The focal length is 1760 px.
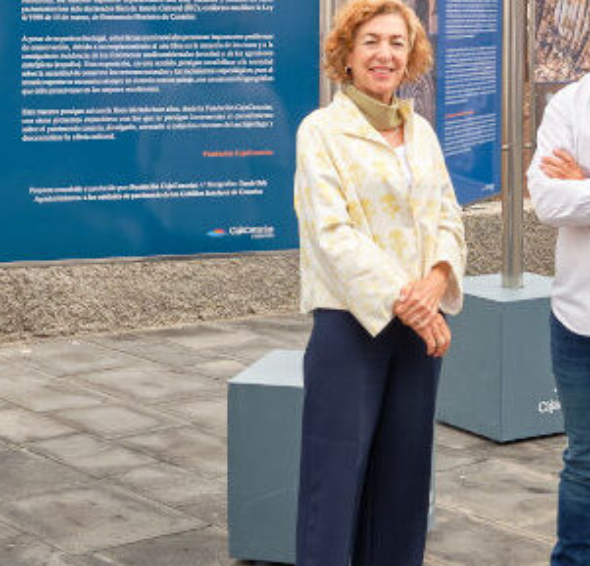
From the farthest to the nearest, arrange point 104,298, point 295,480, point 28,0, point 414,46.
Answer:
point 104,298 > point 28,0 > point 295,480 > point 414,46

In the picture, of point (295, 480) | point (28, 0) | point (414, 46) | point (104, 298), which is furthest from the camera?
point (104, 298)

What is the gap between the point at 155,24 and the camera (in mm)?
5743

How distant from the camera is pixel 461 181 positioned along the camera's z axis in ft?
20.6

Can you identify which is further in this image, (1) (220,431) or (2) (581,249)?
(1) (220,431)

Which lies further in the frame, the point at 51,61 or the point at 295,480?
the point at 51,61

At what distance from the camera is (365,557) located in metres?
3.90

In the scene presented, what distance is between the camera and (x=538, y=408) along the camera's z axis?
6182 mm

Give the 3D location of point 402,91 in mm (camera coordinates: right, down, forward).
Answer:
(365, -651, 5943)

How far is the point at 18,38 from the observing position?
565 cm

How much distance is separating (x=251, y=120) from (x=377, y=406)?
7.92 feet

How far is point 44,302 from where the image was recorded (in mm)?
7921

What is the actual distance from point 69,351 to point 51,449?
1.73 metres

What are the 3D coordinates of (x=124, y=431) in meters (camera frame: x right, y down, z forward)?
(-0.61, 0.53, 6.27)

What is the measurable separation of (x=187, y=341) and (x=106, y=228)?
2194 mm

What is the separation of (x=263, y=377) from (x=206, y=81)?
56.7 inches

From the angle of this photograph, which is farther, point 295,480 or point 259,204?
point 259,204

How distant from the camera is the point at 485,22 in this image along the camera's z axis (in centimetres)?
651

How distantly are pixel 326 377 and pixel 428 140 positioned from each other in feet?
1.88

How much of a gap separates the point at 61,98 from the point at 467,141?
154 cm

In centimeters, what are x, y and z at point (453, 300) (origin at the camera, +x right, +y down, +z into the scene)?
(34, 4, 379)

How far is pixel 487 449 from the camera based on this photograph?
6054 millimetres

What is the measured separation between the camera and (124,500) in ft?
17.7
